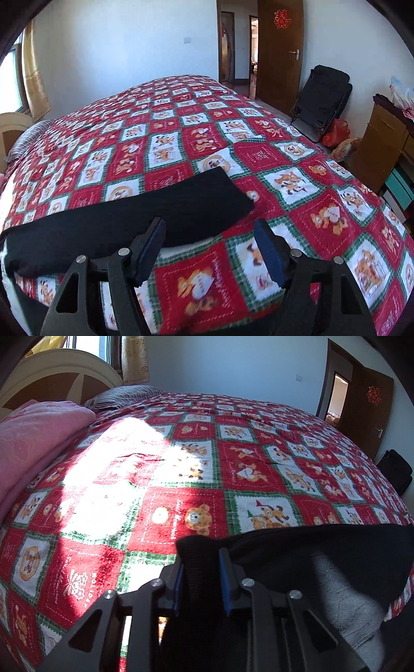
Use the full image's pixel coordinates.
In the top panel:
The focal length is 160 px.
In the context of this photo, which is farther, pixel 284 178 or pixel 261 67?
pixel 261 67

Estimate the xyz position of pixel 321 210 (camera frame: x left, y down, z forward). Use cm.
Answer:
(-16.0, 4.6, 18.1)

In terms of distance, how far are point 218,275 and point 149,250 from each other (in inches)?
4.03

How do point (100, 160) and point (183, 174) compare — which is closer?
point (183, 174)

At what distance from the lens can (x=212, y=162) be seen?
0.299m

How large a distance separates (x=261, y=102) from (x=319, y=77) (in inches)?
49.70

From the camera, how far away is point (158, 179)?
289mm

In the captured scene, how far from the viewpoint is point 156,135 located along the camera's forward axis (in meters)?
0.407

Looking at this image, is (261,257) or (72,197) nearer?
(261,257)

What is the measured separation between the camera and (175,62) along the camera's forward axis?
172.0 centimetres

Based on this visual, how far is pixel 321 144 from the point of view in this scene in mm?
1423

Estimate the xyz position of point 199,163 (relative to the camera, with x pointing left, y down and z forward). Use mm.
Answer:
(15, -28, 305)

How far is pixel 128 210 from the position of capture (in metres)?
0.230

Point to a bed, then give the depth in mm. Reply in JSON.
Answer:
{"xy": [197, 144], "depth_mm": 364}

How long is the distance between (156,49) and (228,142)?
2089 millimetres

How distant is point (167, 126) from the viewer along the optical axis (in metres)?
0.438

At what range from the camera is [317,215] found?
0.177m

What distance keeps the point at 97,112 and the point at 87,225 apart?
2.499 ft

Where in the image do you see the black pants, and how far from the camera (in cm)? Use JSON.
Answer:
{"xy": [145, 206], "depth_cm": 23.4}
